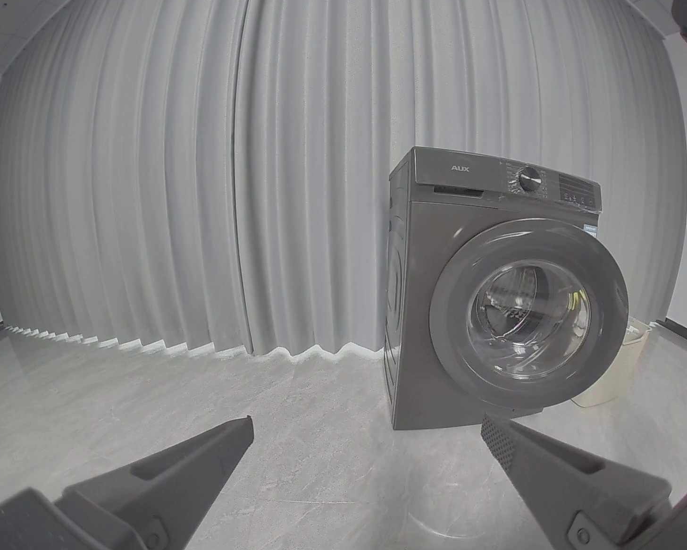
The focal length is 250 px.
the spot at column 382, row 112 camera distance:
36.5 in
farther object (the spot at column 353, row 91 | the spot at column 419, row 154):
The spot at column 353, row 91
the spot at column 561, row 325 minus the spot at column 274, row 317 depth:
-24.4 in
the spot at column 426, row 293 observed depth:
23.0 in
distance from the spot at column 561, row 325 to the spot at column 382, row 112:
41.0 in
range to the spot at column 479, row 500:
17.1 in
